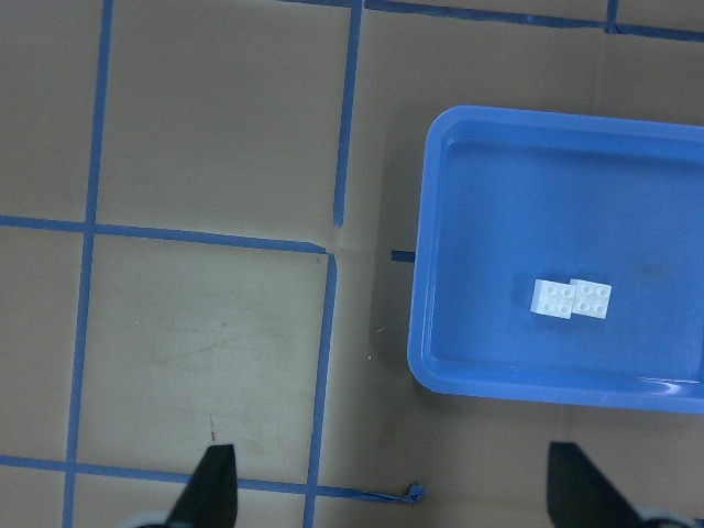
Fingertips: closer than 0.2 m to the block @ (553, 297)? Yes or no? no
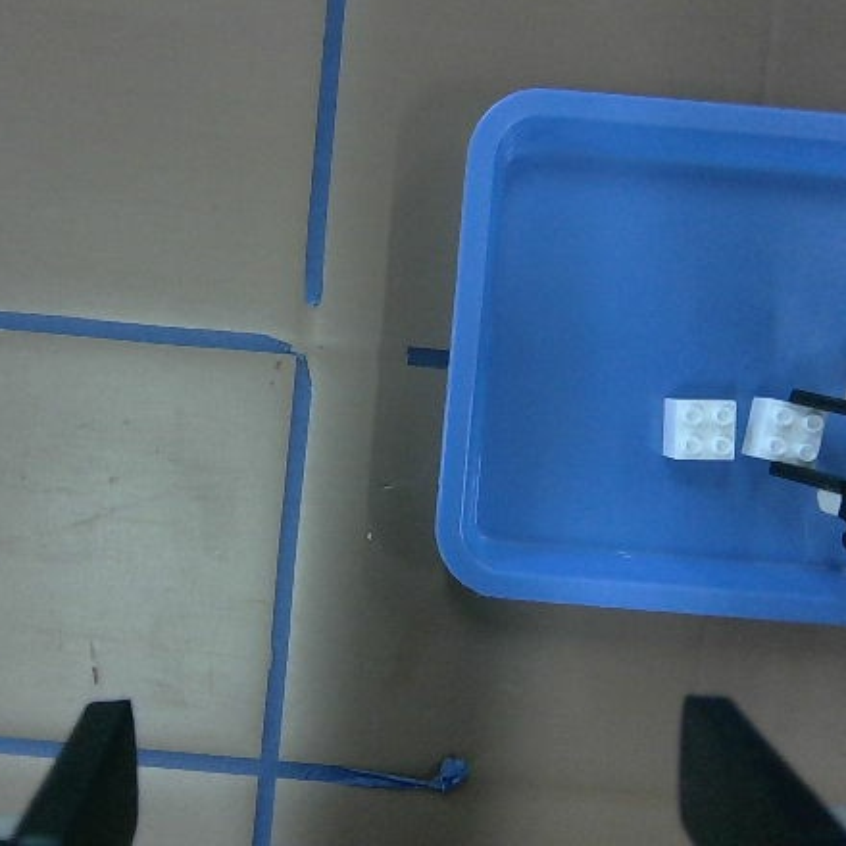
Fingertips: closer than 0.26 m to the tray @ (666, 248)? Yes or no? no
